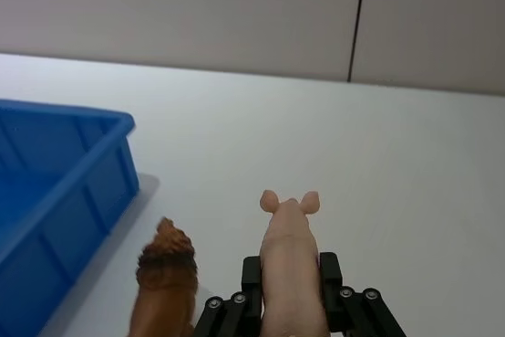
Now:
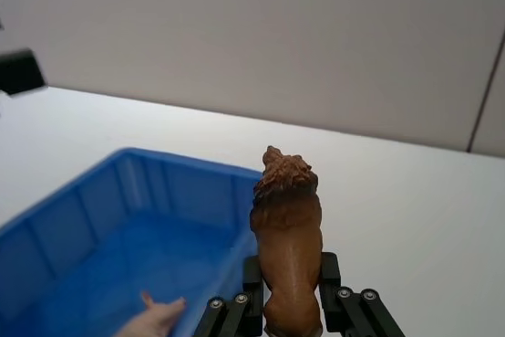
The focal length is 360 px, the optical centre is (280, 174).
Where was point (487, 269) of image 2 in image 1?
[348, 186]
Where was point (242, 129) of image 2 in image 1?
[118, 76]
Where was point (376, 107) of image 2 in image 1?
[255, 43]
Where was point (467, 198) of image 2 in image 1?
[339, 124]
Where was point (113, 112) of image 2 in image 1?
out of view
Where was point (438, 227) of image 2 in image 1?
[307, 154]
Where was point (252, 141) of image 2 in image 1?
[127, 87]
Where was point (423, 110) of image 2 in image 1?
[301, 43]
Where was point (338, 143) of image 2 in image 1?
[219, 83]
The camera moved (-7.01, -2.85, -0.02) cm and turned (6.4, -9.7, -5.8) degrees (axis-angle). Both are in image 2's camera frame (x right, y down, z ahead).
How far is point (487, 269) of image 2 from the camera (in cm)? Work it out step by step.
In image 1: (348, 186)
Lens distortion: small
Corrected for the turn = (348, 186) rotated by (-6.4, 9.7, 5.8) degrees = (411, 239)
Disparity in x = 411 - 487 = -76 px
Pixels from centre = 411 - 280 = 131 px
Depth = (focal length × move right - pixels from centre × move ahead) / disparity = (360 × (-7.01) - 131 × (-0.02)) / (-76) = (-2523.6 - (-2.62)) / (-76) = -2520.98 / (-76) = 33.2 cm
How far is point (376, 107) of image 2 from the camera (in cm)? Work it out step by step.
In image 1: (255, 43)
Lens distortion: small
Corrected for the turn = (255, 43) rotated by (-6.4, 9.7, 5.8) degrees = (327, 88)
Disparity in x = 327 - 376 = -49 px
Pixels from centre = 327 - 280 = 47 px
Depth = (focal length × move right - pixels from centre × move ahead) / disparity = (360 × (-7.01) - 47 × (-0.02)) / (-49) = (-2523.6 - (-0.94)) / (-49) = -2522.66 / (-49) = 51.5 cm
